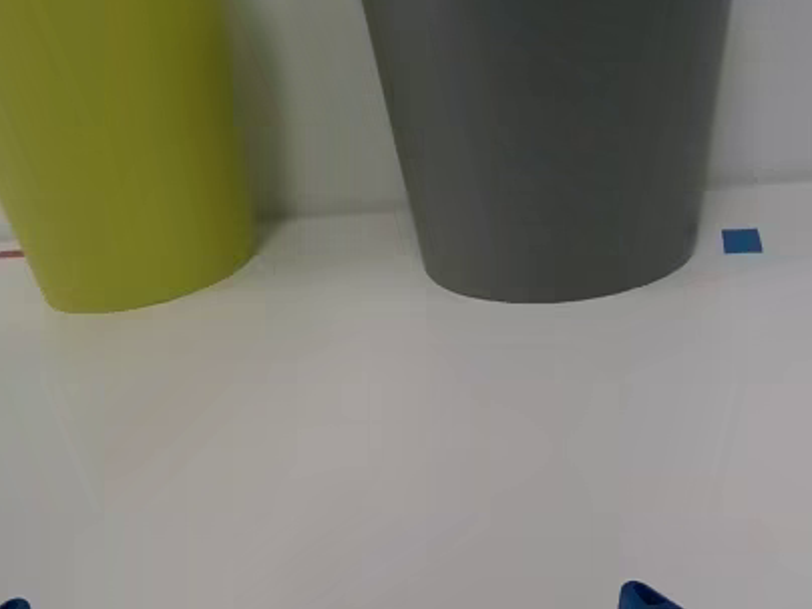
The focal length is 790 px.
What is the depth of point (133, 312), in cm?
50.9
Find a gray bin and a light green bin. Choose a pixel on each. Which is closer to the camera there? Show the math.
Gray bin: at (549, 45), depth ≈ 34.6 cm
Light green bin: at (101, 103), depth ≈ 45.2 cm
Depths: 34.6 < 45.2
Closer to the camera: gray bin
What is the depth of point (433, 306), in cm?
43.7
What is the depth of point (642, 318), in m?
0.380
